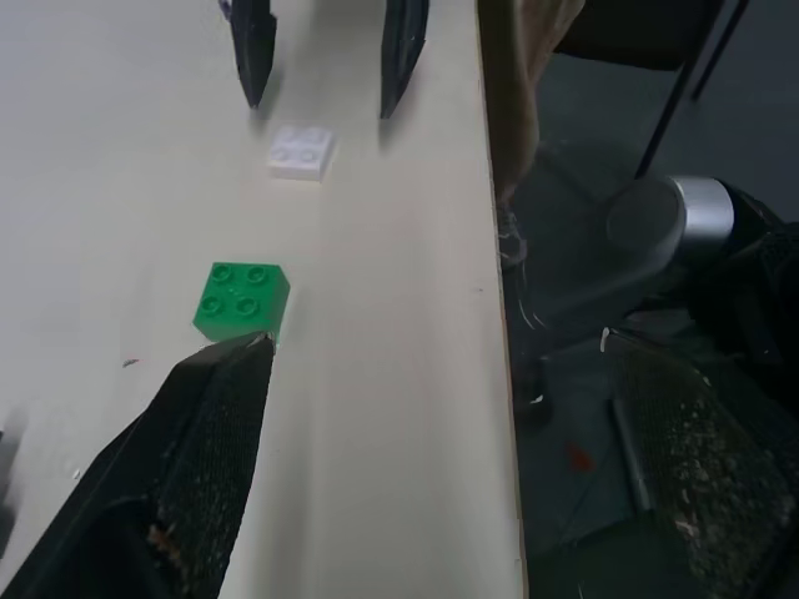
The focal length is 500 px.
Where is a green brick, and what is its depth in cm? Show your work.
Location: (242, 300)
Endpoints: (201, 300), (284, 304)
Apparent span = sqrt((284 - 201)**2 + (304 - 300)**2) = 83 px
True span ~ 3.4 cm
Depth = focal length * true span / apparent span = 500 * 3.4 / 83 = 20.5 cm
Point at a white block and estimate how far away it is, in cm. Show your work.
Location: (301, 150)
Endpoints: (270, 151), (330, 155)
Apparent span = sqrt((330 - 270)**2 + (155 - 151)**2) = 60 px
True span ~ 3.2 cm
Depth = focal length * true span / apparent span = 500 * 3.2 / 60 = 26.7 cm
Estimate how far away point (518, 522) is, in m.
0.170
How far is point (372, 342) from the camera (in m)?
0.210
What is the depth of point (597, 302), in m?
0.401
